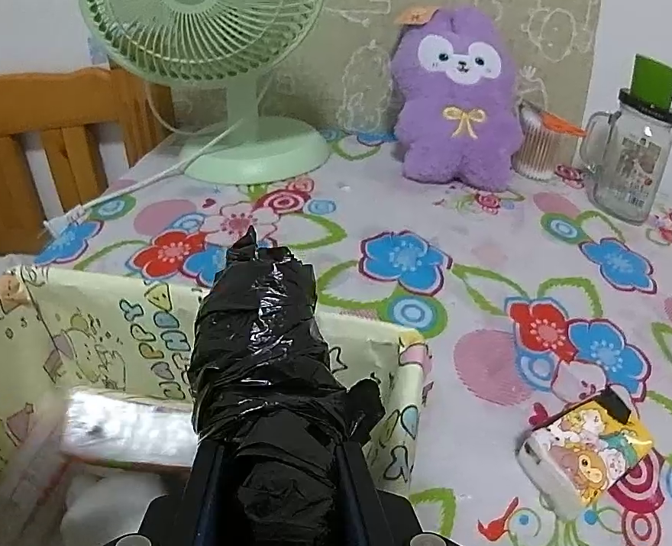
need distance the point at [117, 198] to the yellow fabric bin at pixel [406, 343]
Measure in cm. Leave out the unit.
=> 39.5
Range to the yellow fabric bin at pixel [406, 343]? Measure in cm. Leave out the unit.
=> 16.1
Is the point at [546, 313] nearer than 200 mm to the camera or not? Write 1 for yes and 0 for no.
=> 0
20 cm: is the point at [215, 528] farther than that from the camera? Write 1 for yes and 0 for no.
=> 0
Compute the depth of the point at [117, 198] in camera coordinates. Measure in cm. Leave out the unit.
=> 44.9
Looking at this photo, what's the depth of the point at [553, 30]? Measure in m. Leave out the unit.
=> 0.486
